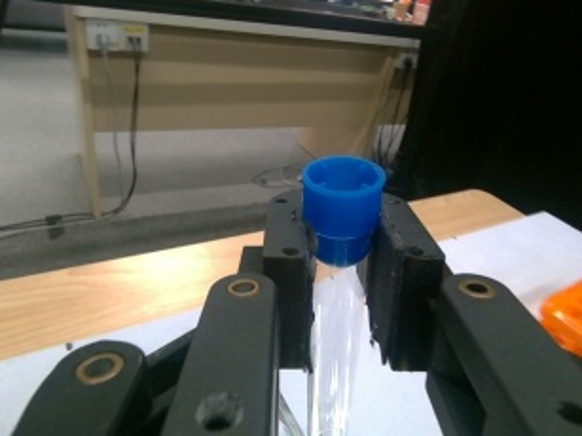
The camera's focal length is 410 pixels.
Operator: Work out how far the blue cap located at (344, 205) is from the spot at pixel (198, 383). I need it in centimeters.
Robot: Roughly 5.0 centimeters in a straight line.
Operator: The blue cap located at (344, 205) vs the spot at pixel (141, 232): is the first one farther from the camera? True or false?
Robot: false
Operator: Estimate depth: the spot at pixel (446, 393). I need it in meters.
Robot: Estimated at 0.074 meters.
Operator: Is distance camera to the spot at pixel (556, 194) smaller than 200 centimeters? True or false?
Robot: true
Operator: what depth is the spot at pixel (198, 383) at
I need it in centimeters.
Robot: Estimated at 5.2 centimeters.
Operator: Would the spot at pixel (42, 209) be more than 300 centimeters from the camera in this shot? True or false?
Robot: false
